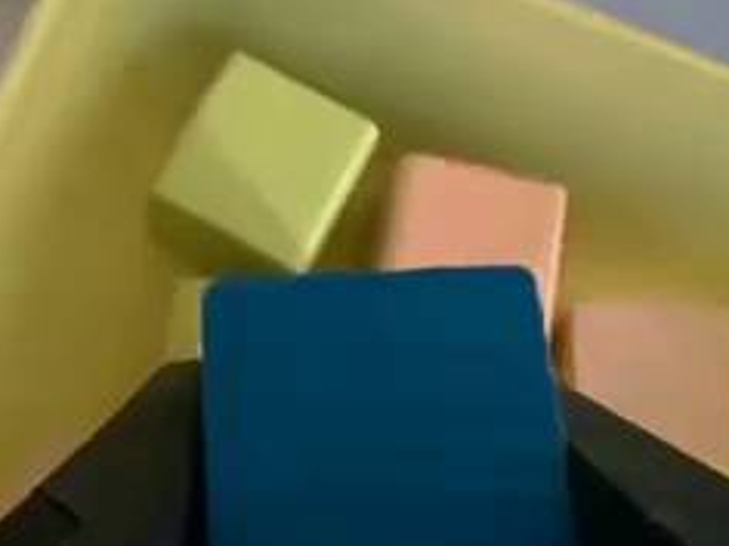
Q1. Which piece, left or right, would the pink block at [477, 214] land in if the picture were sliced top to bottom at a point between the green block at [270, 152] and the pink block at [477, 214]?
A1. Right.

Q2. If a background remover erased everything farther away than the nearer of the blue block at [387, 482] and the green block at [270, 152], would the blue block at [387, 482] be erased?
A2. No.

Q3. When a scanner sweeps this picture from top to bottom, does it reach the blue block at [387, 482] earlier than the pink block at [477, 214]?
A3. No.

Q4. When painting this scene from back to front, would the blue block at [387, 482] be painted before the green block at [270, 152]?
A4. No.

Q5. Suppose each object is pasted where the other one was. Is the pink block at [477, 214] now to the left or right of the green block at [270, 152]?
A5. Left.

